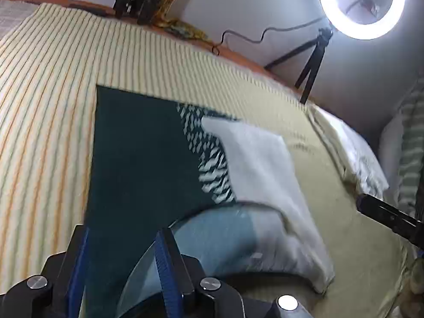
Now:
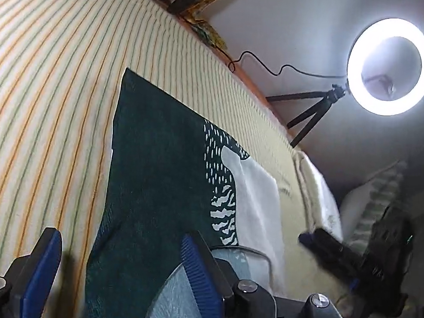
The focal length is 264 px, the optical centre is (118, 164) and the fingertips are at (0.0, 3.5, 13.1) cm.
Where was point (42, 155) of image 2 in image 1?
[39, 167]
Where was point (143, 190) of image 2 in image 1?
[124, 173]
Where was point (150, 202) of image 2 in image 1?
[133, 180]
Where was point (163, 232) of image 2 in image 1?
[146, 201]
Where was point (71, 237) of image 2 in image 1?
[70, 218]
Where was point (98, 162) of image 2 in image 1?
[85, 162]
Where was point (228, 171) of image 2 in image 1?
[212, 136]
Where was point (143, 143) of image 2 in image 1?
[120, 138]
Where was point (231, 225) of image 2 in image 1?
[225, 183]
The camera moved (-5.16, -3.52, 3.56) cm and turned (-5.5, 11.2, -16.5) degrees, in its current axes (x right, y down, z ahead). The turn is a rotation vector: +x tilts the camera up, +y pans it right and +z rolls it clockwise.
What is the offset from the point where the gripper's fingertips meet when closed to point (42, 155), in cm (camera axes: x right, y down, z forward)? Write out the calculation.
In image 1: (39, 167)
Lens distortion: small
With the camera's turn undone = (39, 167) rotated by (5.5, -11.2, 16.5) degrees = (-15, 109)
Parallax in x = -15 - 42 = -57 px
Pixels from centre = -15 - 118 = -133 px
Depth = (focal length * move right - pixels from centre * move ahead) / parallax = (264 * (-5.16) - (-133) * 3.56) / (-57) = (-1362.24 - (-473.48)) / (-57) = -888.76 / (-57) = 15.6 cm
Right of the camera = (x - centre x) * depth / focal length = (42 - 118) * 15.6 / 264 = -4.5 cm
Down from the camera = (y - centre y) * depth / focal length = (155 - 164) * 15.6 / 264 = -0.5 cm
From the fingertips = (right, down, depth) - fingertips = (-4.5, -0.5, 15.6) - (0.0, 3.5, 13.1) = (-4.5, -4.0, 2.5) cm
Between the fingers? no
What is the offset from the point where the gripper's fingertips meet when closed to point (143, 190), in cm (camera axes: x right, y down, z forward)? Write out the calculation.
In image 1: (124, 173)
Lens distortion: small
With the camera's turn undone = (124, 173) rotated by (5.5, -11.2, 16.5) degrees = (73, 142)
Parallax in x = 73 - 143 = -70 px
Pixels from centre = 73 - 118 = -45 px
Depth = (focal length * move right - pixels from centre * move ahead) / parallax = (264 * (-5.16) - (-45) * 3.56) / (-70) = (-1362.24 - (-160.2)) / (-70) = -1202.04 / (-70) = 17.2 cm
Right of the camera = (x - centre x) * depth / focal length = (143 - 118) * 17.2 / 264 = 1.6 cm
Down from the camera = (y - centre y) * depth / focal length = (190 - 164) * 17.2 / 264 = 1.7 cm
From the fingertips = (right, down, depth) - fingertips = (1.6, 1.7, 17.2) - (0.0, 3.5, 13.1) = (1.6, -1.8, 4.1) cm
Between the fingers? no
